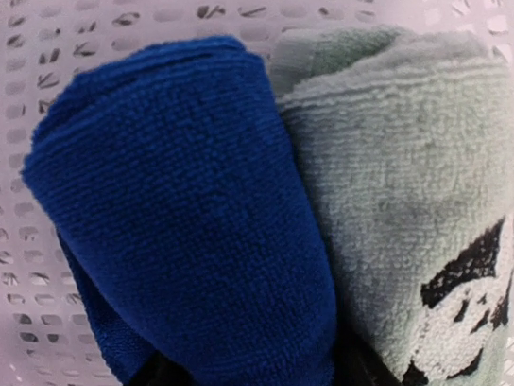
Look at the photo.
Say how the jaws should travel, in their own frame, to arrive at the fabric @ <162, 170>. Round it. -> Left 2 cm / up 7 cm / back 1 cm
